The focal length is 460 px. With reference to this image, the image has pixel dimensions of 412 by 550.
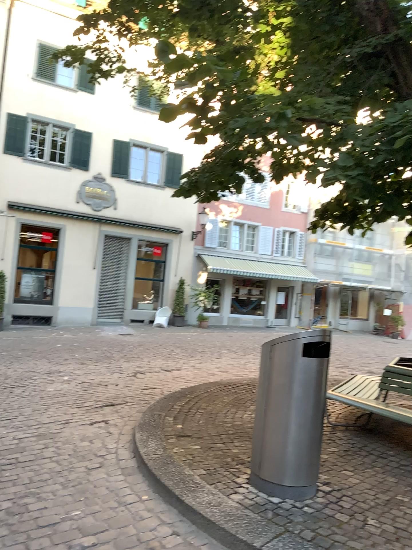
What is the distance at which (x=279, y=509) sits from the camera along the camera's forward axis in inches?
115

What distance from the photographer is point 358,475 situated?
3594mm

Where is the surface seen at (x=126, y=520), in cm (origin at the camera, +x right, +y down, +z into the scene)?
(-50, 160, 292)

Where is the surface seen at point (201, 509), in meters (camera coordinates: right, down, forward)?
(-0.02, 1.53, 2.92)

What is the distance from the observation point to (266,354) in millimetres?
3305

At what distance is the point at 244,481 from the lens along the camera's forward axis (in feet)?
10.8

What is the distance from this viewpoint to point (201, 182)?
4.43 m

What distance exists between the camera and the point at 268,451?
10.7 ft

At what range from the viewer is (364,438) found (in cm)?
447

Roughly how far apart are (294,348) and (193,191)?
190 cm

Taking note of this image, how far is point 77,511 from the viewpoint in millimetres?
3004

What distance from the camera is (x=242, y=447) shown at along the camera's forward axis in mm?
4047

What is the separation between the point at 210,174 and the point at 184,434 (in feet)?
8.19

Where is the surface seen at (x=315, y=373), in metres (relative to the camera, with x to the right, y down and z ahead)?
(0.76, 0.73, 3.16)
